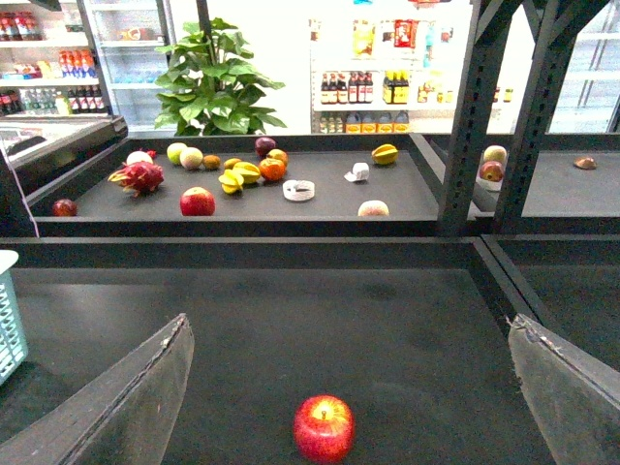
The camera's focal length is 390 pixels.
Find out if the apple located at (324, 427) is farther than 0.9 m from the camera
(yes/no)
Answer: no
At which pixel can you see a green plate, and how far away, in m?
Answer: I can't spot any green plate.
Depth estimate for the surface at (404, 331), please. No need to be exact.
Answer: 0.68 m
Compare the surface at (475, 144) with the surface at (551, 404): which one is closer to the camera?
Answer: the surface at (551, 404)
